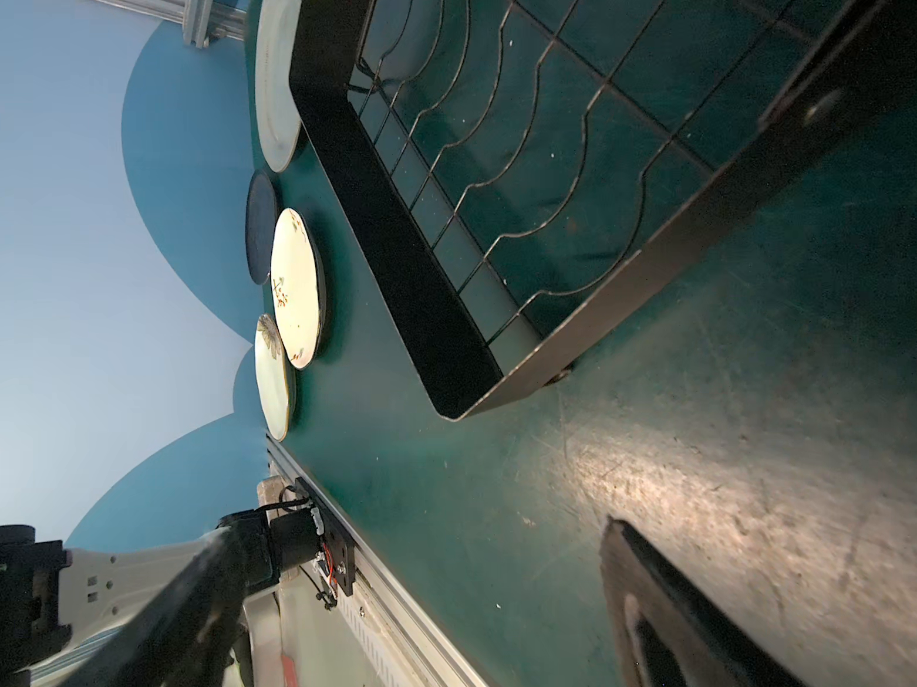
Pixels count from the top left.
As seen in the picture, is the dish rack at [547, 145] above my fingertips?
yes
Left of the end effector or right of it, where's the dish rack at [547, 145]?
right
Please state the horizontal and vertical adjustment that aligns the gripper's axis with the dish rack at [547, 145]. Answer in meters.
right by 0.072, up by 0.072
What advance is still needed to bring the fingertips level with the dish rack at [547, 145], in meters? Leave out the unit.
0.157
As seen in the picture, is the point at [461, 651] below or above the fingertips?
below
